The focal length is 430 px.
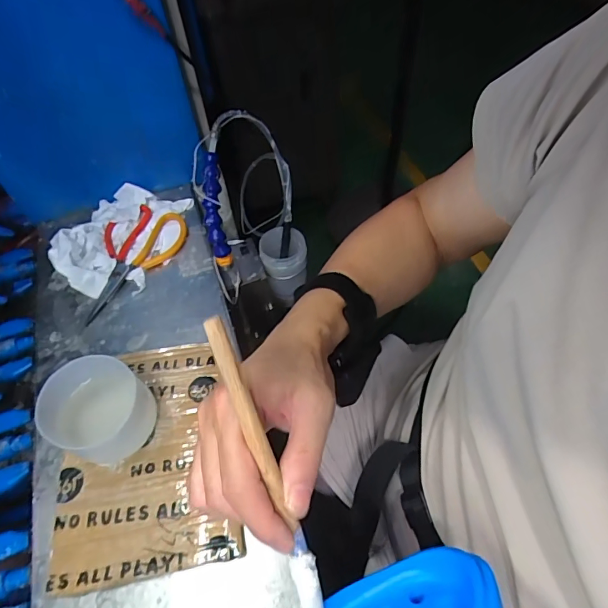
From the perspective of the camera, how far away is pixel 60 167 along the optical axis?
2.175 ft

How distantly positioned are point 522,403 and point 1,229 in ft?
2.479

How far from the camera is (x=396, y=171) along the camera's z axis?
1542 millimetres

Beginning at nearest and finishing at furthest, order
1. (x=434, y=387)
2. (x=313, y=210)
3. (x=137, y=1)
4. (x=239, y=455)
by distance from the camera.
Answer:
(x=239, y=455) → (x=434, y=387) → (x=137, y=1) → (x=313, y=210)

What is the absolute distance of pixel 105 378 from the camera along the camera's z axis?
1.422 feet

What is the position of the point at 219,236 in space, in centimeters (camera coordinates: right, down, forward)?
(-11.4, -9.2, 58.6)

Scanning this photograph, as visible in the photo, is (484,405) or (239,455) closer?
(239,455)

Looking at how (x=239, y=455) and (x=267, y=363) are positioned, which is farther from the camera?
(x=267, y=363)

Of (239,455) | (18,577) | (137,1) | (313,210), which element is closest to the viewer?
(239,455)

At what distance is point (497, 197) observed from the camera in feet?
1.020

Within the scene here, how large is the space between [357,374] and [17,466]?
0.416 metres

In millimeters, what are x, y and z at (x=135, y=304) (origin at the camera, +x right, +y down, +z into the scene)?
(-226, 0, 580)

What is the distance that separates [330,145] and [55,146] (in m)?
1.083

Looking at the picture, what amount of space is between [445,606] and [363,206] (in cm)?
157.9

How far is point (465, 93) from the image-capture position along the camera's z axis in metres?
1.293

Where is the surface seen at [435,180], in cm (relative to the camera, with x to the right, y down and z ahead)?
(12.3, -11.6, 40.5)

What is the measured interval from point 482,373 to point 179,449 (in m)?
0.319

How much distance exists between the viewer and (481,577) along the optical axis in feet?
0.769

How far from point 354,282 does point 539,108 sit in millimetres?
168

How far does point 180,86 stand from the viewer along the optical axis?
605 millimetres

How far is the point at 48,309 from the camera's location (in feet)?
1.902

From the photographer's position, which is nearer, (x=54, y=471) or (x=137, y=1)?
(x=54, y=471)

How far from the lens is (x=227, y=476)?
0.732 ft
